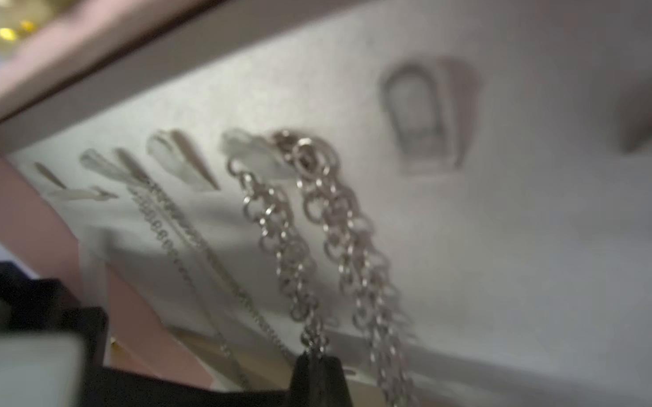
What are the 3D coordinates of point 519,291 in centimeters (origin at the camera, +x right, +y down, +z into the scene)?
(4.0, 1.7, 6.7)

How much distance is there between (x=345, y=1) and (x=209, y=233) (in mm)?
72

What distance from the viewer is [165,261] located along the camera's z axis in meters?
0.115

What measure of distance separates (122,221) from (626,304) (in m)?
0.142

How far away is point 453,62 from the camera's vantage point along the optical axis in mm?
42

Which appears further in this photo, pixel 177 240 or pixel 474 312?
pixel 177 240

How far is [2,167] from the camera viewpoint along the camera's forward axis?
10.7 centimetres

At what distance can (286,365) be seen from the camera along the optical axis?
0.132 m

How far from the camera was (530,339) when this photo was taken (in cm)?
7.5

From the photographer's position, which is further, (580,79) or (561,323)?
(561,323)

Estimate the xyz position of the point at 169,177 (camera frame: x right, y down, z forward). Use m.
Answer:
(-0.044, -0.007, 0.079)

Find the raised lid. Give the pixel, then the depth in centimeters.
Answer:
(22,185), 11.1 centimeters

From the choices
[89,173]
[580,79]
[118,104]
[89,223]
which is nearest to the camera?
[580,79]

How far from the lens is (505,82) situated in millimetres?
42

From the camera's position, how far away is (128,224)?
4.23 inches

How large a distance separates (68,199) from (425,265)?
0.132 m

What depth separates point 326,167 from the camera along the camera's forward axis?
0.060 m

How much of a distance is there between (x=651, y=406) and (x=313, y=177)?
94 millimetres

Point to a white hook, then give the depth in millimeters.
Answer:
[252,148], 63 millimeters
